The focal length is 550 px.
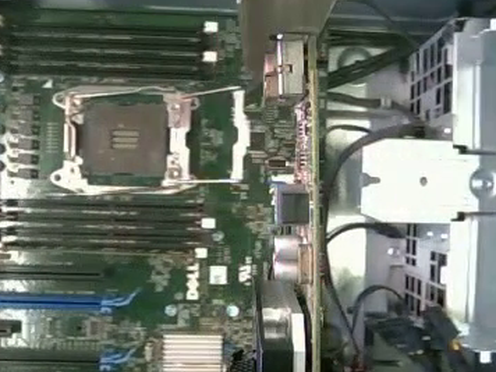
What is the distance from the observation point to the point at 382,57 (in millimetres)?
411

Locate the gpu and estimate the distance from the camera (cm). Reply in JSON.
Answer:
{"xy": [299, 276], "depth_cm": 14.8}

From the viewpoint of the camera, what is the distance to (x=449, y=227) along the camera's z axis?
321 mm

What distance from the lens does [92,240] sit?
1.281ft

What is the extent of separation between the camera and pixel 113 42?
0.396 m

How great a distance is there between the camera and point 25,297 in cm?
38.9

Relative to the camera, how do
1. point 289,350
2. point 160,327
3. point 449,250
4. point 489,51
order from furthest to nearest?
point 160,327, point 449,250, point 489,51, point 289,350

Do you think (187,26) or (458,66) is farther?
(187,26)

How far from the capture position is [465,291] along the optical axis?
317mm

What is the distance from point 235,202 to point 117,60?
0.131 metres

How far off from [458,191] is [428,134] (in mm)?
57

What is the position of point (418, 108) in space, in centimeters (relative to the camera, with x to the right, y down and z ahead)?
(12.0, -5.5, 38.6)

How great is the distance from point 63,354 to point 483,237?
11.53 inches

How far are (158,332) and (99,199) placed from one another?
0.338ft

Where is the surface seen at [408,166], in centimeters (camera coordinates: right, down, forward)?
(9.3, -1.1, 31.6)

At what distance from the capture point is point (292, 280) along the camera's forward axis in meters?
0.149

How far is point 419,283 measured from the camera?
1.213ft

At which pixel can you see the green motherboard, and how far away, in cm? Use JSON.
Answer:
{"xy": [96, 219], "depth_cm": 39.1}

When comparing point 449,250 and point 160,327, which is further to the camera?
point 160,327
